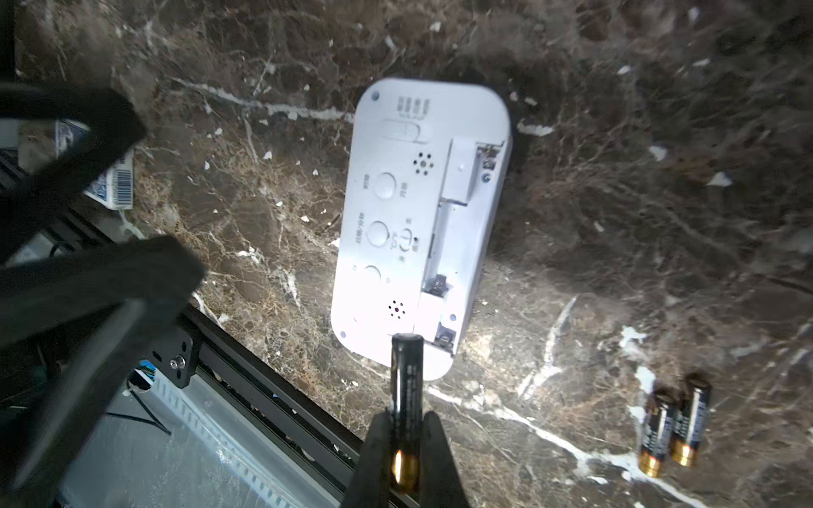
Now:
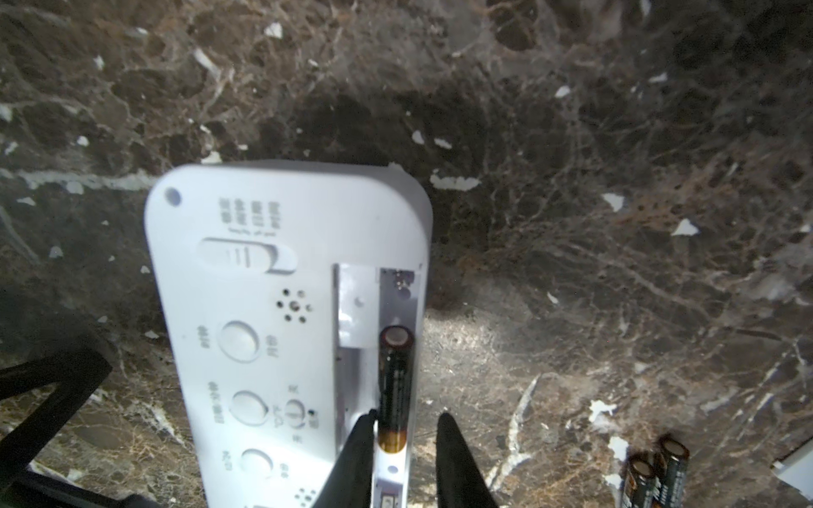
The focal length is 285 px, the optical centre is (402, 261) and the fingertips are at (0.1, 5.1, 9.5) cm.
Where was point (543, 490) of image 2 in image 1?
[570, 408]
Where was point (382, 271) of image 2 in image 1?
[478, 146]
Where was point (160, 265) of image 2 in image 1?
[355, 134]
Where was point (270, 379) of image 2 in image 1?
[396, 213]
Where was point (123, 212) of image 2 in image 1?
[315, 133]
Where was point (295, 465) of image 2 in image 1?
[395, 279]
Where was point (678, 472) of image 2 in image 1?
[700, 402]
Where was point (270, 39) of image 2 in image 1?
[431, 32]
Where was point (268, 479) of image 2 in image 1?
[375, 289]
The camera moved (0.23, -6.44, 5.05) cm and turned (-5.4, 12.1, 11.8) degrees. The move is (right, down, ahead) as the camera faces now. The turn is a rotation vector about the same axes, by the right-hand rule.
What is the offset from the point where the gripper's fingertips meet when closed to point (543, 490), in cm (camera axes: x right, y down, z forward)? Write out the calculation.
In image 1: (570, 408)
Lens distortion: small
With the camera's turn undone = (570, 408) rotated by (5.4, -12.1, -11.8) degrees = (513, 337)
Shift in y = 337 - 490 = -153 px
Pixels from centre = 337 - 261 = 76 px
Depth = (focal length * move down - pixels from centre * move ahead) / shift = (285 * (-6.44) - 76 * 5.05) / (-153) = (-1835.4 - 383.8) / (-153) = -2219.2 / (-153) = 14.5 cm
Right of the camera ≈ 7.2 cm
Down from the camera ≈ 10.9 cm
From the fingertips = (right, down, depth) - fingertips = (7.2, 10.9, 14.5) - (0.1, 5.1, 9.5) = (7.1, 5.8, 5.0) cm
If I closed now, would that point be between the fingertips? no
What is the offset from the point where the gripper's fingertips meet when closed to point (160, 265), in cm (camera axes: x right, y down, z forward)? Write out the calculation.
In image 1: (355, 134)
Lens distortion: small, but non-square pixels can throw off triangulation
Depth ≈ 7.7 cm
Right of the camera = (x - centre x) * depth / focal length = (160 - 402) * 7.7 / 285 = -6.5 cm
Down from the camera = (y - centre y) * depth / focal length = (265 - 261) * 7.7 / 285 = 0.1 cm
From the fingertips = (right, down, depth) - fingertips = (-6.5, 0.1, 7.7) - (0.1, 5.1, 9.5) = (-6.6, -5.0, -1.8) cm
If I closed now, would that point be between the fingertips? no
